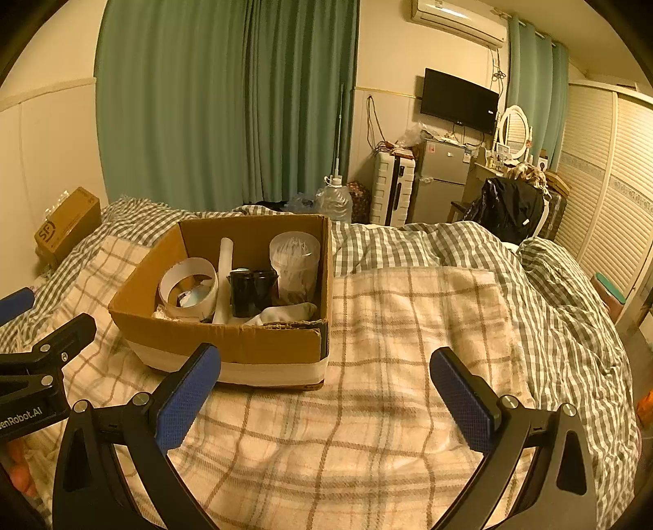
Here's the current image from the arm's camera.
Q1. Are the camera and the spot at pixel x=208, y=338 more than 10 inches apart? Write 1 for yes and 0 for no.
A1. 0

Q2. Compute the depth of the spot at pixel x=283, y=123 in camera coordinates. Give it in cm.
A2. 189.7 centimetres.

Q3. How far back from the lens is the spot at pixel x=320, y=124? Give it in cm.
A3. 187.6 centimetres.

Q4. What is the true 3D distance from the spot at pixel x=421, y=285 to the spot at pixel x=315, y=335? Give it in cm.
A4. 20.2 centimetres.

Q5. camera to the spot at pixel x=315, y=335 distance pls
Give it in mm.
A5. 183 millimetres.

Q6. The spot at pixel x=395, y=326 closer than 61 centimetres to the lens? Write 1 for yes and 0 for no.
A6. 1

